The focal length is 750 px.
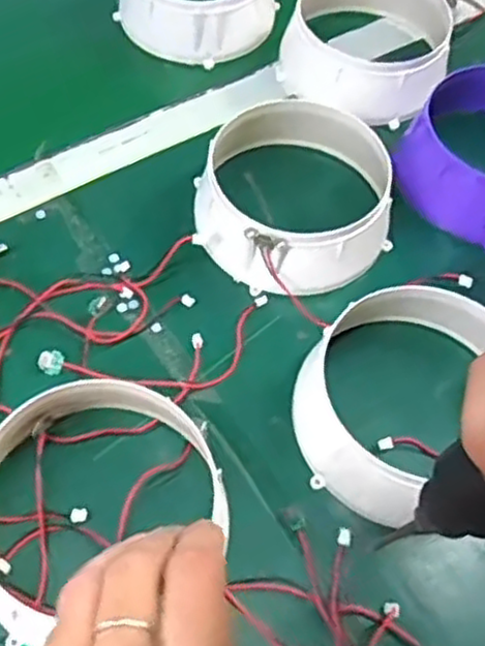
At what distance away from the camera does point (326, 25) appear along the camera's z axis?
652mm

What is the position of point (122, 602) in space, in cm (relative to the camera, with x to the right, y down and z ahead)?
(-4.0, 9.3, 25.3)

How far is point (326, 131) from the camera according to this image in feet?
1.626

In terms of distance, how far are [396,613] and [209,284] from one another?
0.704ft

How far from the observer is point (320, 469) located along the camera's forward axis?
1.326 ft

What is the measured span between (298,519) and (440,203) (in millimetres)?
237

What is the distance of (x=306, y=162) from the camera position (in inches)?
20.95

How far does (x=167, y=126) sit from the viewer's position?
533mm

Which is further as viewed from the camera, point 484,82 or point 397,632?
point 484,82

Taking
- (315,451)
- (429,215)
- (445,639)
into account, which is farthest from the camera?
(429,215)

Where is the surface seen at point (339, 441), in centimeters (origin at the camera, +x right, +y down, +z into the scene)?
(4.9, 6.0, 38.4)

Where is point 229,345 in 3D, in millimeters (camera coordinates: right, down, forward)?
(-8, 13, 449)

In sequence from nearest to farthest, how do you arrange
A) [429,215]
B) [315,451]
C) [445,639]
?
[445,639]
[315,451]
[429,215]

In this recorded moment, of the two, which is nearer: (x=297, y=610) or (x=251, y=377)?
(x=297, y=610)

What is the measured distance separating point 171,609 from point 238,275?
10.13 inches

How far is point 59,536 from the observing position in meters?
0.379

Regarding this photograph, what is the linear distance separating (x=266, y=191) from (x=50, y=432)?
223 millimetres

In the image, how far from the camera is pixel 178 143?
52.6 centimetres

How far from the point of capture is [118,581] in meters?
0.260

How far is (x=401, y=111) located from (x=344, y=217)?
9.9cm

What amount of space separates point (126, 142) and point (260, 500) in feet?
0.884

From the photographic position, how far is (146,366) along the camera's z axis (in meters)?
0.438
